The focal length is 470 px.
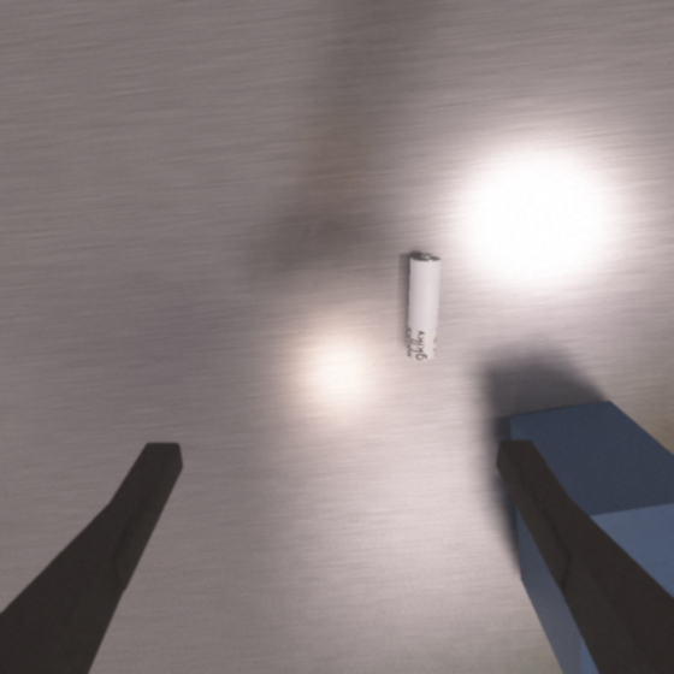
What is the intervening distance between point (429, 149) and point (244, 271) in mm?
103

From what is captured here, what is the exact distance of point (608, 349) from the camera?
24.7 centimetres

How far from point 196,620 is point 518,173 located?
33.4 cm

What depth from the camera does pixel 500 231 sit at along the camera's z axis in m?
0.22

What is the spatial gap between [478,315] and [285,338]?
100 millimetres

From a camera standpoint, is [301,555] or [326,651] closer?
[301,555]

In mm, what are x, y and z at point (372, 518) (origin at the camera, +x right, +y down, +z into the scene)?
(22, 110, 284)

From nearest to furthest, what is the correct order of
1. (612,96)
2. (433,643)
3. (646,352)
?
(612,96) → (646,352) → (433,643)

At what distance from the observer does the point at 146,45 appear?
19.6 centimetres

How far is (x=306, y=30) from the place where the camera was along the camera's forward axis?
19.4cm

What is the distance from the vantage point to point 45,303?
0.23 metres

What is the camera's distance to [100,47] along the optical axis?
19.6 cm

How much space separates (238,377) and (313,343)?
4.5cm

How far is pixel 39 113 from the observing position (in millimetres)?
204

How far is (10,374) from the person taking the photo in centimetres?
24.8

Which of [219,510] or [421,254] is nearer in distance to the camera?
[421,254]

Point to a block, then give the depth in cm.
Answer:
(610,494), 19.5 cm

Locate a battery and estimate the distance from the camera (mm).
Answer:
[423, 307], 223 mm

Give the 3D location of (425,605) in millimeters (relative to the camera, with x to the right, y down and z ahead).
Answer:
(59, 179, 310)
